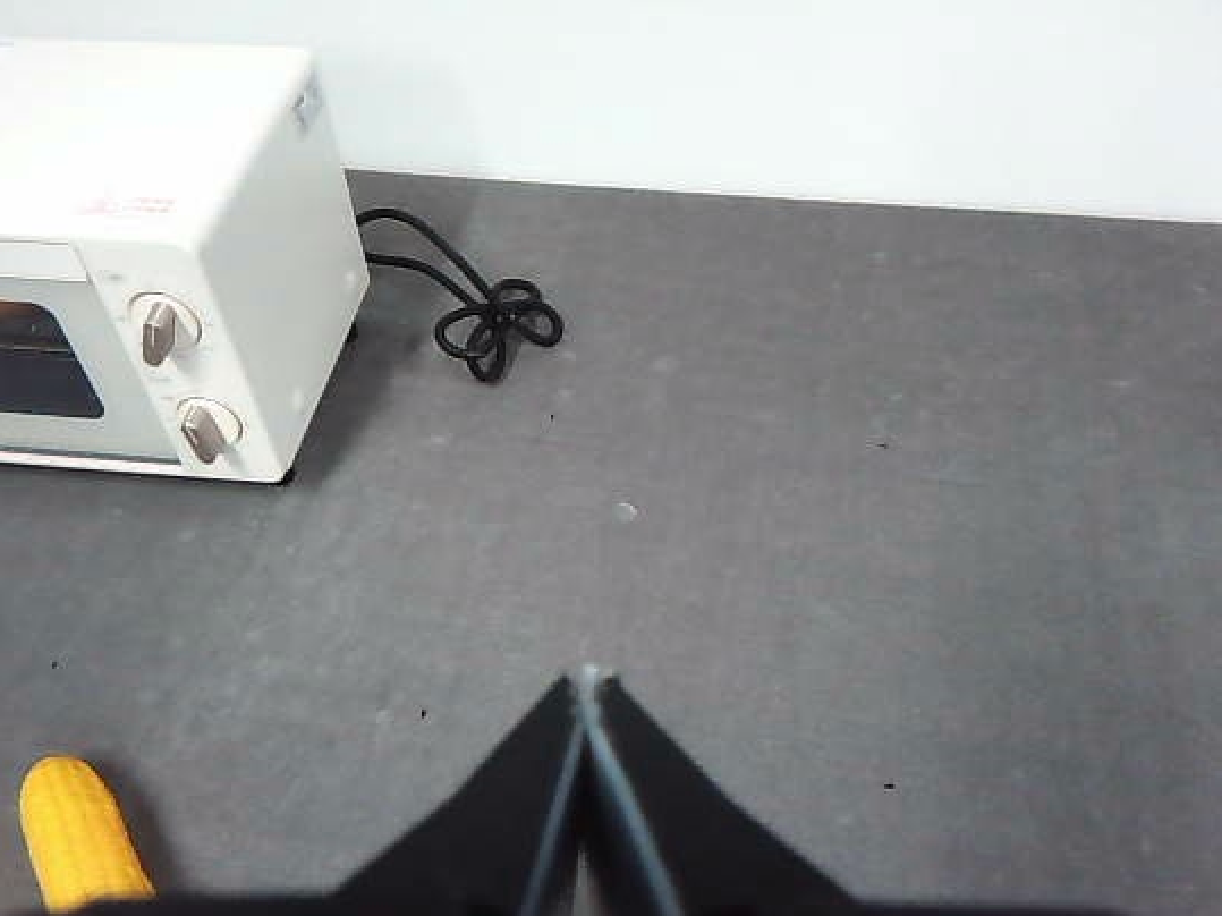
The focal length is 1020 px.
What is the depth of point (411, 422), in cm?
70.3
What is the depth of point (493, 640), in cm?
58.6
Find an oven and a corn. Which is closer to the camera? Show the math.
Oven: at (236, 189), depth ≈ 53.9 cm
Corn: at (82, 835), depth ≈ 47.6 cm
Depths: 47.6 < 53.9
Closer to the camera: corn
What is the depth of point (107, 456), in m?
0.630
